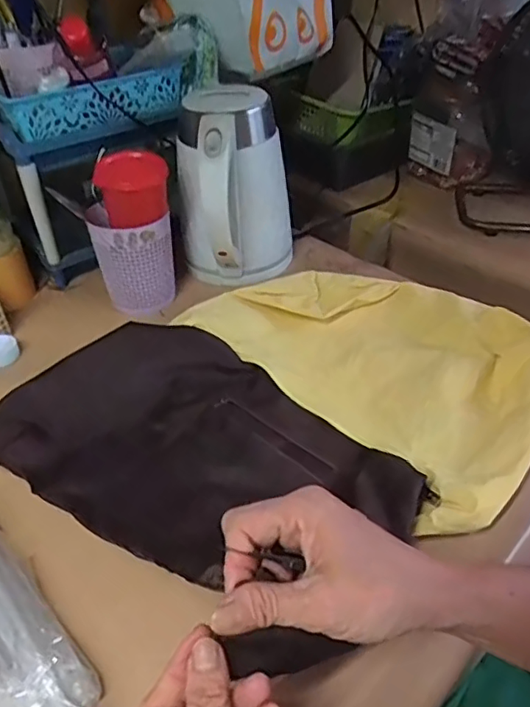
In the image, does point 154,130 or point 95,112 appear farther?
point 154,130

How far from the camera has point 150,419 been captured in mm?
549

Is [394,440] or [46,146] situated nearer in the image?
[394,440]

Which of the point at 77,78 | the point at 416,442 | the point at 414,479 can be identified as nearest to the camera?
the point at 414,479

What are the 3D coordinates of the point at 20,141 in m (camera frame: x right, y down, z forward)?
(-0.285, -0.247, 0.660)

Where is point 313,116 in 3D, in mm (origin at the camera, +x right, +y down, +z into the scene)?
(83, -406, 974)

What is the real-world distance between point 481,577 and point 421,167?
845 millimetres

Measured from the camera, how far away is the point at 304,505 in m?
0.288

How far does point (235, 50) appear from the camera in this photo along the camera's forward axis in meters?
0.766

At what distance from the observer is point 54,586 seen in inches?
17.39

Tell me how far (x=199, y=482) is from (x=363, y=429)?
15.8 cm

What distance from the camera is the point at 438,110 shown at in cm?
93.1

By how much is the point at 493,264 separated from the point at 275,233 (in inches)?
12.95

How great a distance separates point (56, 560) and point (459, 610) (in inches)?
12.29

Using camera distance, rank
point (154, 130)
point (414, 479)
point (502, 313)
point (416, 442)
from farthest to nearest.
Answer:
1. point (154, 130)
2. point (502, 313)
3. point (416, 442)
4. point (414, 479)

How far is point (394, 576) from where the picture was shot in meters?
0.274

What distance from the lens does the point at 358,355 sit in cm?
60.2

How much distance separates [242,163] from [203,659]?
535 mm

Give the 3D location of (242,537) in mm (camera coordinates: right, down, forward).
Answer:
(-11, 94, 290)

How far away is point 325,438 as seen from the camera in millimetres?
520

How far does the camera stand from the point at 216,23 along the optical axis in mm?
748

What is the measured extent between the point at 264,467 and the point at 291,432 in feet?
0.162

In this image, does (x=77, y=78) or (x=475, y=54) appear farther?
(x=475, y=54)
